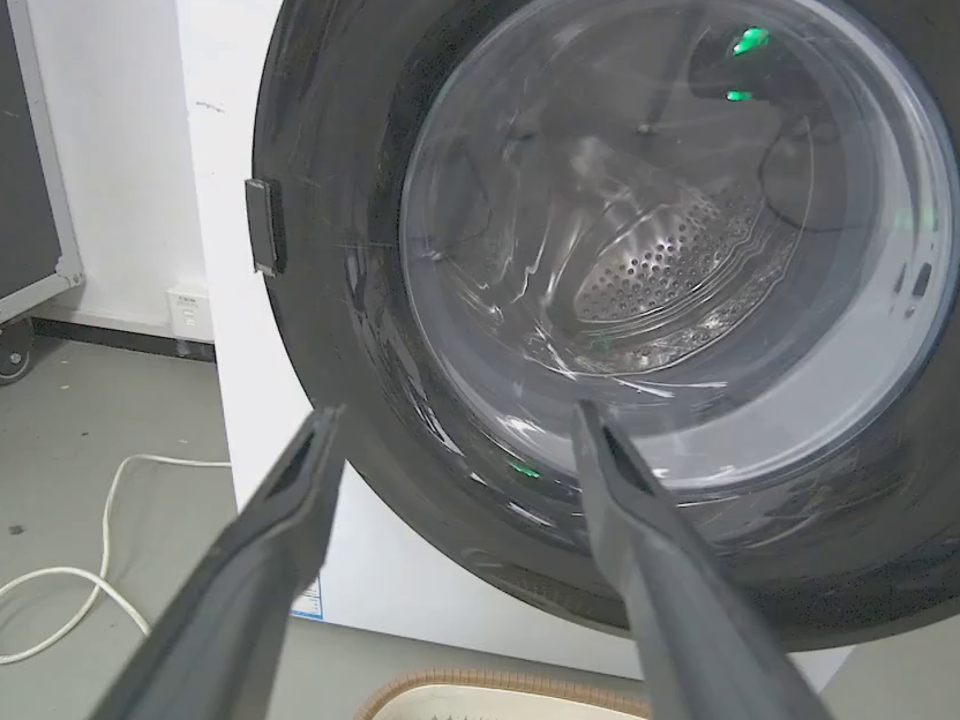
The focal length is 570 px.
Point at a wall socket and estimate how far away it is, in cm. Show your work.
Location: (187, 295)
Endpoints: (186, 284), (193, 341)
Size in the image = √((193 - 186)² + (341 - 284)²) = 57 px
Real size ≈ 11.3 cm
Depth = focal length · real size / size in the image = 570 · 11.3 / 57 = 113.0 cm
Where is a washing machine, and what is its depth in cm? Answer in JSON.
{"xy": [803, 218], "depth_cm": 37.8}
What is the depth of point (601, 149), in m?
0.380
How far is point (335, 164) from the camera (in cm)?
35.7
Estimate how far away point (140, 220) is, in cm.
101.9
